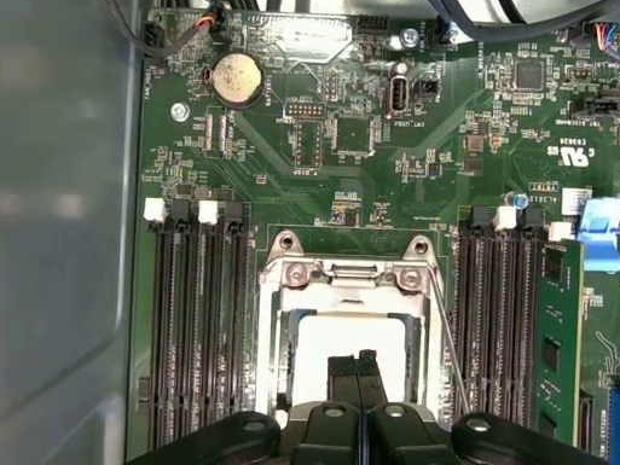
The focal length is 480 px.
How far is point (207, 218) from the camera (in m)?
0.180
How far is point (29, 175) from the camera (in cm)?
12.9
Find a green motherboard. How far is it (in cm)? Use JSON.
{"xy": [357, 135], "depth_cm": 20.0}
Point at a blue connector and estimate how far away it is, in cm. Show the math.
Location: (601, 218)
Edges: (599, 270), (602, 198)
Apparent span = √((602 − 599)² + (270 − 198)²) = 72 px
Physical span ≈ 3.0 cm
Distance = focal length × physical span ÷ apparent span = 480 × 3.0 ÷ 72 = 20.0 cm
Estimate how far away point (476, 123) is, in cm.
20.2
